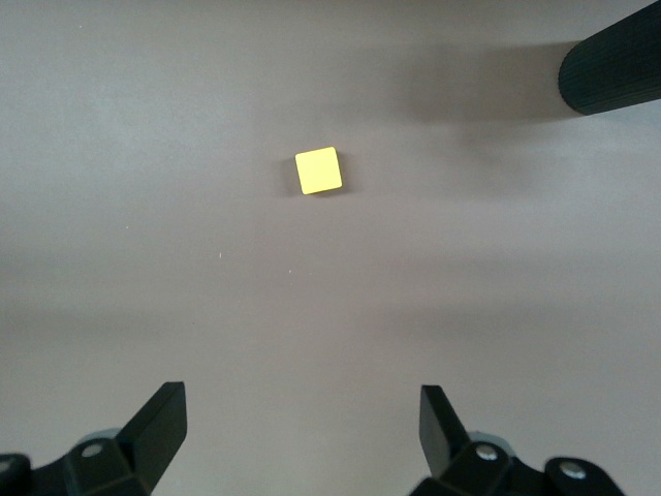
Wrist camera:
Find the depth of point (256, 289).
Roughly 22.2 inches.

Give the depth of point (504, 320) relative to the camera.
Roughly 22.9 inches.

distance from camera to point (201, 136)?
Roughly 20.6 inches.

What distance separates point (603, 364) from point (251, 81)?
Roughly 25.6 inches.

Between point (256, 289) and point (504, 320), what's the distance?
Roughly 14.2 inches.

